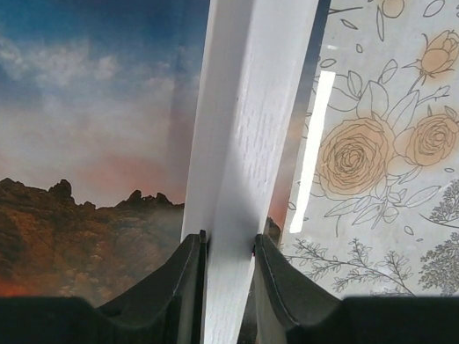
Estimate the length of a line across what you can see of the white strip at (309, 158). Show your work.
Physical span ≈ 7.6 cm
Endpoints: (293, 232), (328, 71)
Span in pixels = √((328 - 293)² + (232 - 71)²) = 165 px
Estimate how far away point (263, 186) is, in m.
0.14
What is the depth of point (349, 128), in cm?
16.7
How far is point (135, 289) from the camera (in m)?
0.09
